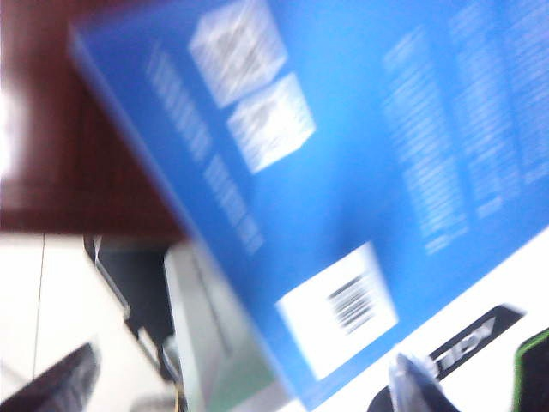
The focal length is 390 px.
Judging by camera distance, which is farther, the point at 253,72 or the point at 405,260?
the point at 405,260

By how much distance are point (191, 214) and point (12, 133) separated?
58 millimetres

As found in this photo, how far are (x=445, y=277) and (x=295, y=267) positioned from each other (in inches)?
3.24

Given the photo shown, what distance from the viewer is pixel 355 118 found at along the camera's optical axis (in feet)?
0.458

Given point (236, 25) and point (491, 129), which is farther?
point (491, 129)

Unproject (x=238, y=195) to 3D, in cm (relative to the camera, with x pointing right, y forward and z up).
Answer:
(-1.5, 12.9, 0.4)

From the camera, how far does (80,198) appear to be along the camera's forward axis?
0.423 feet

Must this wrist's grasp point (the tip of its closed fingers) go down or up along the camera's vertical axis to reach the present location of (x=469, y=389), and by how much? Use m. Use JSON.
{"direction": "down", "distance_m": 0.081}

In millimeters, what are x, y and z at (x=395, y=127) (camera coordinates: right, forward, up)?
(43, 148, 30)

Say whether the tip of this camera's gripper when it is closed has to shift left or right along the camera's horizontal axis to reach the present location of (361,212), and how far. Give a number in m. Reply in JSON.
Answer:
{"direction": "right", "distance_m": 0.040}

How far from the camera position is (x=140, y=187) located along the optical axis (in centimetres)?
13.5

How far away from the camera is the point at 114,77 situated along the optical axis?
10.7 cm

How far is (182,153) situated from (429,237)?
11.3 cm

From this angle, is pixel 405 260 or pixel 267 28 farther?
pixel 405 260

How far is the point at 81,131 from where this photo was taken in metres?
0.124

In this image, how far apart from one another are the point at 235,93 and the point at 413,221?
93mm

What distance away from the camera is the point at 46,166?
0.123 meters

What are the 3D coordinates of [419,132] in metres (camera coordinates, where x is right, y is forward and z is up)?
(0.054, 0.154, 0.029)

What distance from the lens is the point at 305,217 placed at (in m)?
0.142

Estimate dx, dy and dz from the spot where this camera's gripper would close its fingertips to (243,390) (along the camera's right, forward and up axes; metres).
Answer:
(-0.010, 0.099, -0.053)

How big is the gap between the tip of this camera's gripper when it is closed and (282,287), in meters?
0.053

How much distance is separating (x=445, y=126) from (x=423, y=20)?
4.2cm

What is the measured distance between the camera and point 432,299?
0.185 meters

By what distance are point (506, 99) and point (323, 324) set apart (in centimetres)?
12.4

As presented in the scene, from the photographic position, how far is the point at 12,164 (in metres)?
0.120
